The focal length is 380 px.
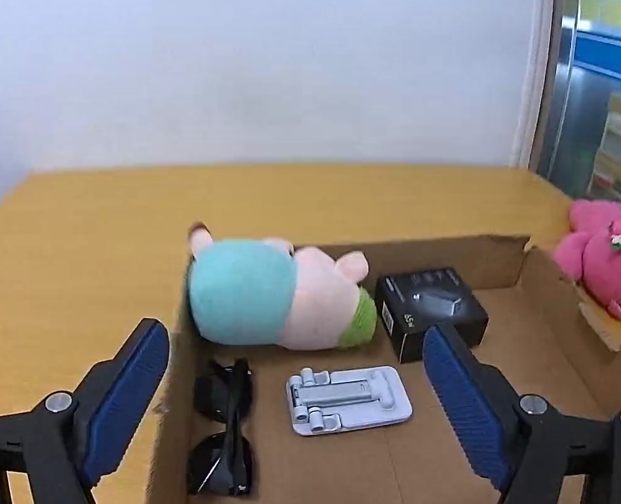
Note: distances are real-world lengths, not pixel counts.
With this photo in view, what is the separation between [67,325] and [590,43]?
1.25 metres

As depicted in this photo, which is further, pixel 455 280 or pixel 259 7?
pixel 259 7

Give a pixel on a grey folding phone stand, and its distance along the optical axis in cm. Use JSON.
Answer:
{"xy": [347, 400], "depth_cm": 31.9}

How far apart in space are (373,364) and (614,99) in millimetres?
910

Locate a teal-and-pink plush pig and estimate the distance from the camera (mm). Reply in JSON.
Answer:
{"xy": [274, 304], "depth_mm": 332}

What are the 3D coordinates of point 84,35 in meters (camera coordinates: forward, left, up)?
(0.615, 0.482, 0.453)

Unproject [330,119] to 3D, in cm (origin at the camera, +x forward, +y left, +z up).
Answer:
(83.3, -4.6, 29.8)

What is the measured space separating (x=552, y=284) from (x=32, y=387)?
0.61 m

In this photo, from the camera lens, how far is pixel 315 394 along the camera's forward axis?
317 millimetres

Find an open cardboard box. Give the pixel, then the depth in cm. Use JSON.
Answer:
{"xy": [598, 347], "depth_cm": 33.1}

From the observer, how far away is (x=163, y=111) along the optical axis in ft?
2.46

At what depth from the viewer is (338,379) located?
34.5 cm

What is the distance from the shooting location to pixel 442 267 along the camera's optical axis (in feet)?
1.47

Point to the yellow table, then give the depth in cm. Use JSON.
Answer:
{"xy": [56, 235], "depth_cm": 53.5}

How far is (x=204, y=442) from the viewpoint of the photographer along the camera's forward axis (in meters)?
0.28

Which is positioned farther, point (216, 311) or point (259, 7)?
point (259, 7)

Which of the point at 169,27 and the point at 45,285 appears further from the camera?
the point at 169,27

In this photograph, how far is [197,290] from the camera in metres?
0.32

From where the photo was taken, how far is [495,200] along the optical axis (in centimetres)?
76.7

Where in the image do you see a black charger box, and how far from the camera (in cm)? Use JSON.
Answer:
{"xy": [430, 313], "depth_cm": 38.2}

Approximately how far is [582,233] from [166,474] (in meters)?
0.67

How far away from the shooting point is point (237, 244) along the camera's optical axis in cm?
34.6
